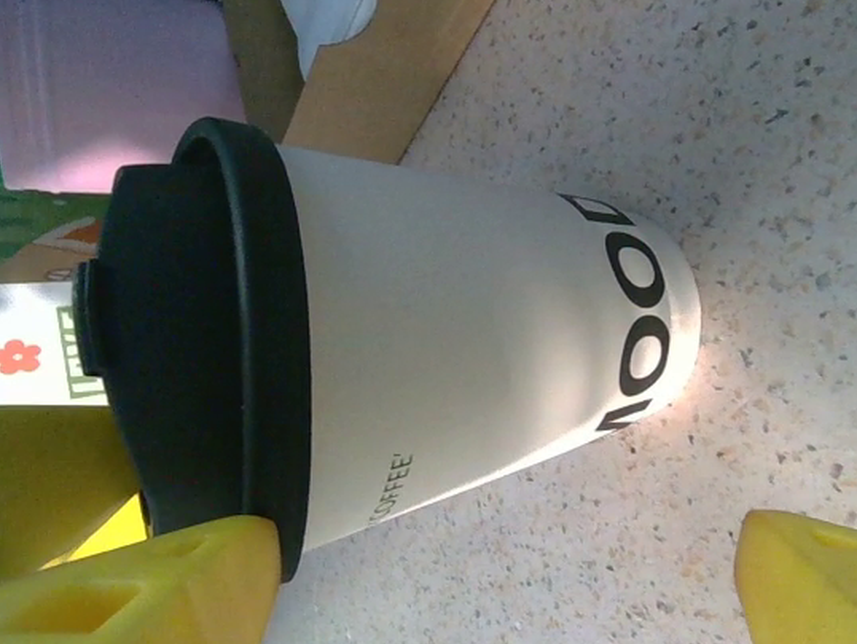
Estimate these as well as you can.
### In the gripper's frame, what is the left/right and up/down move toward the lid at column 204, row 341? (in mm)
It's 43 mm to the left and 29 mm up in the gripper's frame.

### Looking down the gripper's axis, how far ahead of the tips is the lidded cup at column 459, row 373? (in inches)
Around 0.8 in to go.

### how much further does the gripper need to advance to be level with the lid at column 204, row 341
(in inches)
Looks like 0.4 in.

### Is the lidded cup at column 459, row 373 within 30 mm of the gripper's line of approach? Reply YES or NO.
YES

